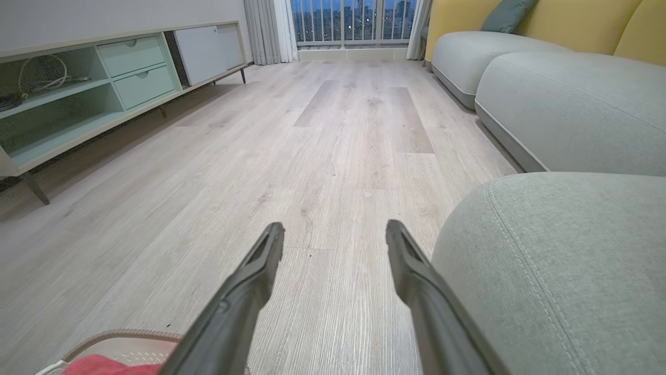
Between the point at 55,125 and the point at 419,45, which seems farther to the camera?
the point at 419,45

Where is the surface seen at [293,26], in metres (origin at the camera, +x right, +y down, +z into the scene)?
(-0.517, -2.151, 3.424)

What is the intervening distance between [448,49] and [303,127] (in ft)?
4.434

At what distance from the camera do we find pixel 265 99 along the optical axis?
2.086 m

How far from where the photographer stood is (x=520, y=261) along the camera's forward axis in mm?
254

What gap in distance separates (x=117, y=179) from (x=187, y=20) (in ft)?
5.636

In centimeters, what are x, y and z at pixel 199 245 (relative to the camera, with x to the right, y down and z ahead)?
(-39.8, 16.9, 77.4)

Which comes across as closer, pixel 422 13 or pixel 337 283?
pixel 337 283

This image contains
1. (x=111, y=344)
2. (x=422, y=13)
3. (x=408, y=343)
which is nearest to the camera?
(x=111, y=344)

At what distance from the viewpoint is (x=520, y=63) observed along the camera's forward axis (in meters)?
1.075

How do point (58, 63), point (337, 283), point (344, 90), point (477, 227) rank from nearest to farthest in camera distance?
point (477, 227) < point (337, 283) < point (58, 63) < point (344, 90)

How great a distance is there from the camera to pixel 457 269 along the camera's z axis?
340 mm

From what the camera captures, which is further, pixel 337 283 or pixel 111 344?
pixel 337 283

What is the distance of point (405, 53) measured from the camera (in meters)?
3.457

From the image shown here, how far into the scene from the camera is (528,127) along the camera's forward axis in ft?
3.024

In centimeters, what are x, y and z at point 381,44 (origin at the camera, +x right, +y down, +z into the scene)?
(68.5, -203.7, 365.1)

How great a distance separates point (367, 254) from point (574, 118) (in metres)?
0.692

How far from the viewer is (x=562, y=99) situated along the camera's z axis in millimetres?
771

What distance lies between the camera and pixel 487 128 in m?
1.385

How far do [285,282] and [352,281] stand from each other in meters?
0.168

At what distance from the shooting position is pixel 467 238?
13.22 inches

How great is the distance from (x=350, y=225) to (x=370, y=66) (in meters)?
2.806

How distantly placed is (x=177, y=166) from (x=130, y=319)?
0.782 metres
